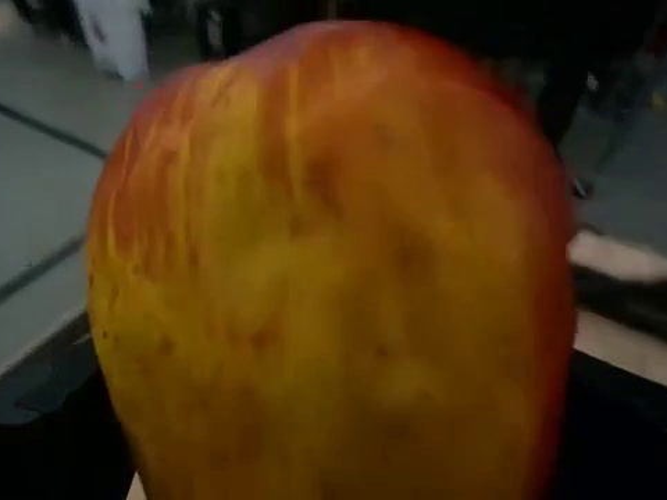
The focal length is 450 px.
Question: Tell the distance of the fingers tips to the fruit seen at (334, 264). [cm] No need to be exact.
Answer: 6

